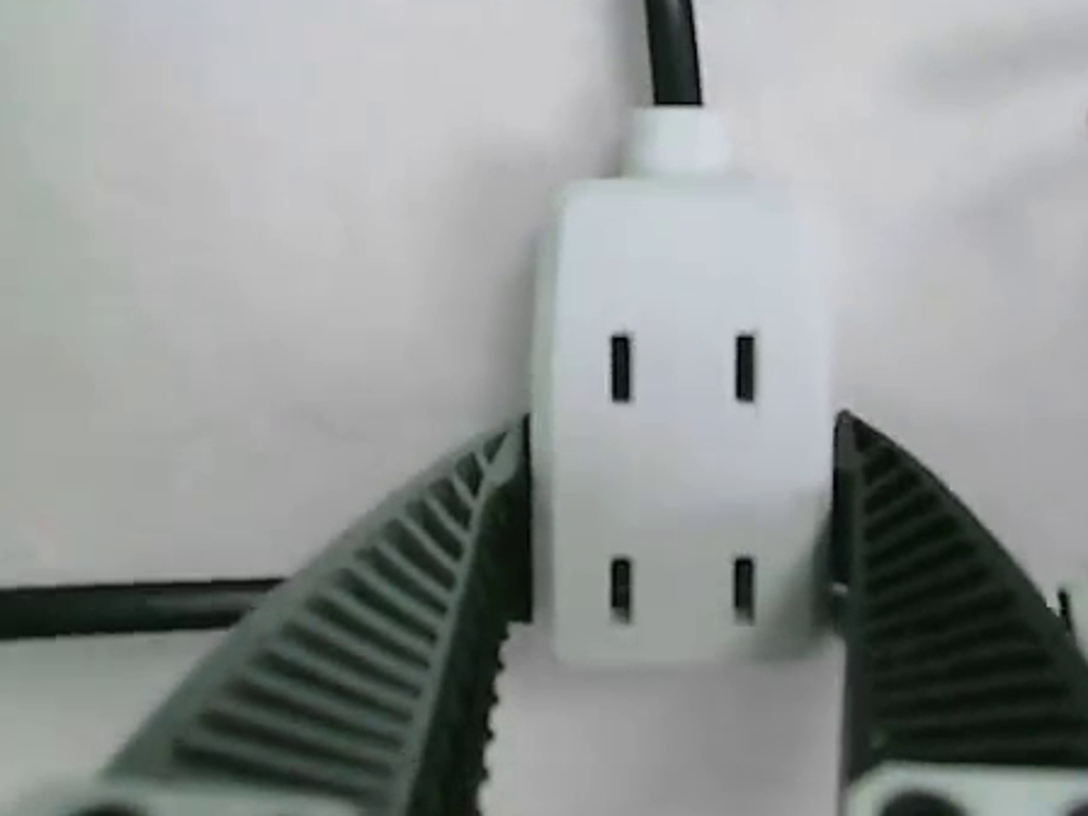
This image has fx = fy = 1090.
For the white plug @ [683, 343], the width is 29 millimetres.
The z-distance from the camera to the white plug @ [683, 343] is 105 millimetres.
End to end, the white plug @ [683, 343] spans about 55 millimetres.
